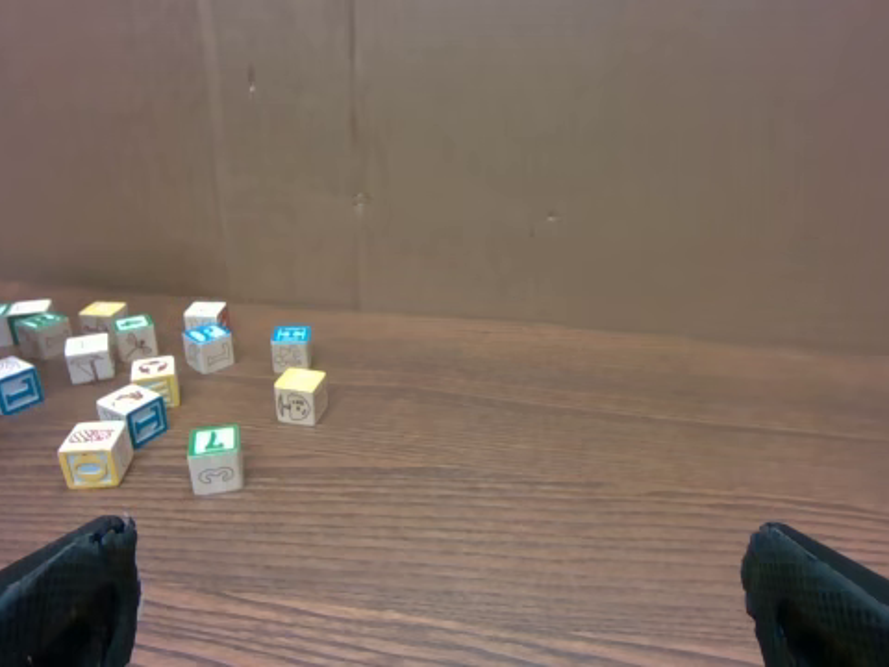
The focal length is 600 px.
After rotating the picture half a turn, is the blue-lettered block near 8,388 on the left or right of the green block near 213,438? right
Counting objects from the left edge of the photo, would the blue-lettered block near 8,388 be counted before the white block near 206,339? yes
